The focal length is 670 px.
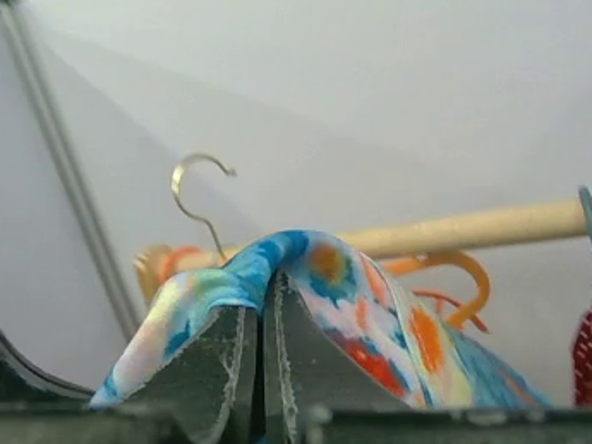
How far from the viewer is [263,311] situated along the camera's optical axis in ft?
0.389

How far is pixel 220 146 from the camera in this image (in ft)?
3.012

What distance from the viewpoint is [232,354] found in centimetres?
9.6

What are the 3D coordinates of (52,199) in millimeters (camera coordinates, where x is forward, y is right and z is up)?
(1055, -389, 36)

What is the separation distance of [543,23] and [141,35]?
20.64 inches

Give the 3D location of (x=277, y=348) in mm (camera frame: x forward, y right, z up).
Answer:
(100, -3, -19)

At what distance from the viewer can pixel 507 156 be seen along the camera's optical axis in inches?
28.99

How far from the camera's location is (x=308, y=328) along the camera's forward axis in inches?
4.26

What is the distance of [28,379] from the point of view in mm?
392

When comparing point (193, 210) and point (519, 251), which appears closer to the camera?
point (519, 251)

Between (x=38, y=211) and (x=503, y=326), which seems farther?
(x=38, y=211)

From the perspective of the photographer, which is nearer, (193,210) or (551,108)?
(551,108)

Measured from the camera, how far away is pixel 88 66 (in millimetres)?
978

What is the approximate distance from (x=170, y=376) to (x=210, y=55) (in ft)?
2.691

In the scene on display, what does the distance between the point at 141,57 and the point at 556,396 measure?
70.0 cm

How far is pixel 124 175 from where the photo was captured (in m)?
1.028

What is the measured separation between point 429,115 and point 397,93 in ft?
0.148
